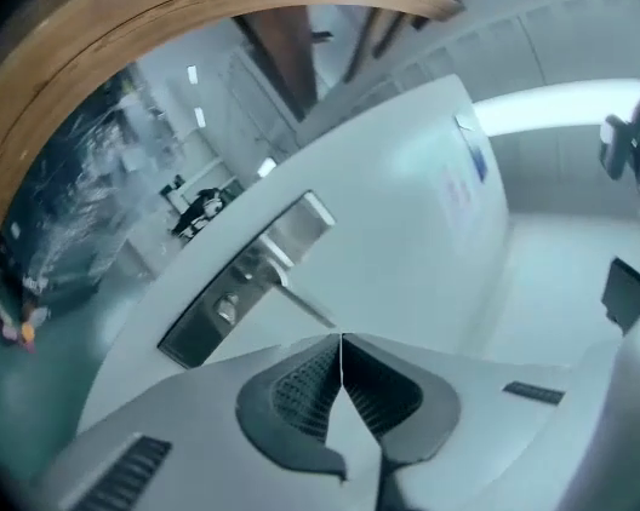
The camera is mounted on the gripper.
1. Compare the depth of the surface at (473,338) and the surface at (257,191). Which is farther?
surface at (473,338)
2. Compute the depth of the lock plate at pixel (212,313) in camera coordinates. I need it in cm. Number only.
24.7
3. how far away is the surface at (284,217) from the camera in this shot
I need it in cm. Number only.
27.2
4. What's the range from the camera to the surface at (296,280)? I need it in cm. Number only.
30.2
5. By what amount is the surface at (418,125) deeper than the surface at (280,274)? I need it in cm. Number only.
9.1
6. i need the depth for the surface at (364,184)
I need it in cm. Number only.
33.0
